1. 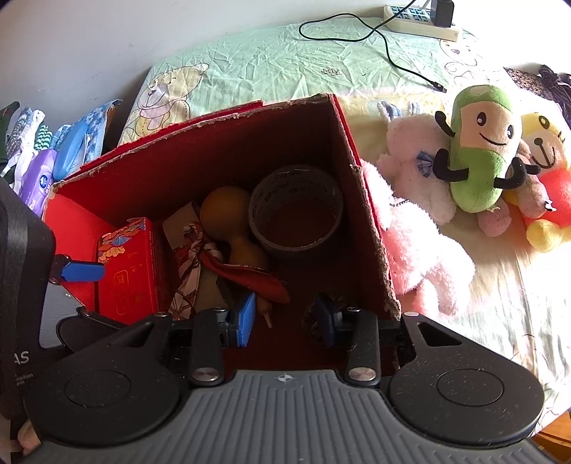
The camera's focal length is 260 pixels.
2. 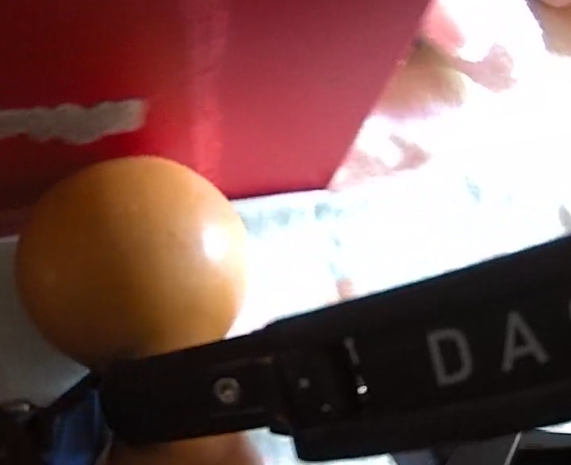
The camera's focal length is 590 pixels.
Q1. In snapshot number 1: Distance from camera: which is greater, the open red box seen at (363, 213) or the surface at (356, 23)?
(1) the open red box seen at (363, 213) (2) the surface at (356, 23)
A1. 2

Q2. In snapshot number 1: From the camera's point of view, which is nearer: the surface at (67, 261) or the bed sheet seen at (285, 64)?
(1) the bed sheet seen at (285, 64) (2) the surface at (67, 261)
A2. 2

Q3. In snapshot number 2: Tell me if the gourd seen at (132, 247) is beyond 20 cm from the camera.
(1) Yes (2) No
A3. 2

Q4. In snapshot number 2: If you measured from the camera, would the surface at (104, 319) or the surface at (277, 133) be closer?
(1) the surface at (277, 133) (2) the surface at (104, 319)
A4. 2

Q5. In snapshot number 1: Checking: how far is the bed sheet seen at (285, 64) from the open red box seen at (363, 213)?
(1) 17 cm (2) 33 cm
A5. 2

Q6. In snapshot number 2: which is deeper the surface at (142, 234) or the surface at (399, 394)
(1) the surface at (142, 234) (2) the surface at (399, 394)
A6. 1

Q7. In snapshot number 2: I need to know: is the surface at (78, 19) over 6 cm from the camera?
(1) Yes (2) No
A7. 1

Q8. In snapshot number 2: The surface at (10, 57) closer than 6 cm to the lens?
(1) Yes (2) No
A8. 2

